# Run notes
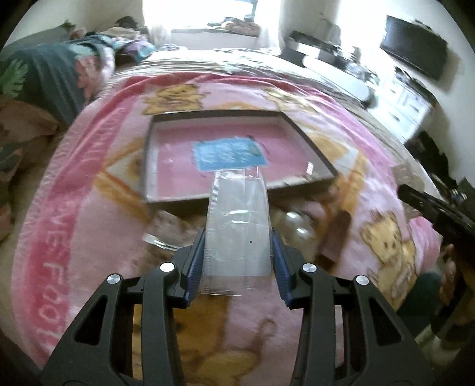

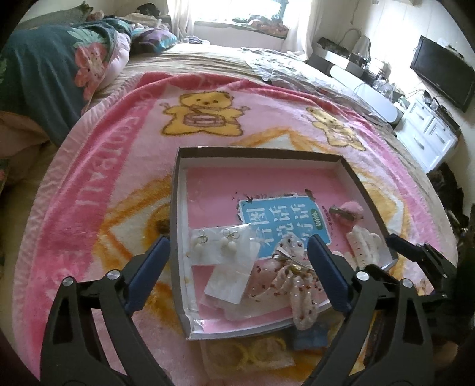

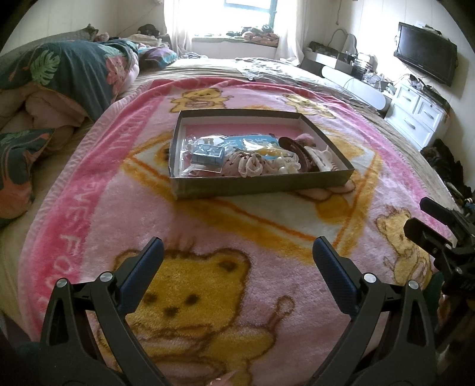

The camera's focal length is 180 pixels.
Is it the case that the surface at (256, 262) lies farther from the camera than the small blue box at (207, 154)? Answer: No.
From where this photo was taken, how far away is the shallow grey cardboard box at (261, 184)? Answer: Roughly 24.4 centimeters.
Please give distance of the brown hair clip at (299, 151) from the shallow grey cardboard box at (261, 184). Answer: Roughly 11.6 centimeters.
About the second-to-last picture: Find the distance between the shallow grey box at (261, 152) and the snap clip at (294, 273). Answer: Roughly 18.2 centimeters.
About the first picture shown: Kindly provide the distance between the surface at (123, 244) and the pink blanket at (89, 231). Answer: Roughly 6.3 centimeters.
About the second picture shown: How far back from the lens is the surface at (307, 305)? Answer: Roughly 13.2 centimeters.
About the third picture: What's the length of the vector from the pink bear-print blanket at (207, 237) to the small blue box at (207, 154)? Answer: Roughly 10.7 centimeters.
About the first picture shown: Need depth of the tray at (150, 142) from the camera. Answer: Roughly 29.0 centimeters.
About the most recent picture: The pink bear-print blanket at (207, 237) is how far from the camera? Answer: Roughly 20.5 centimeters.
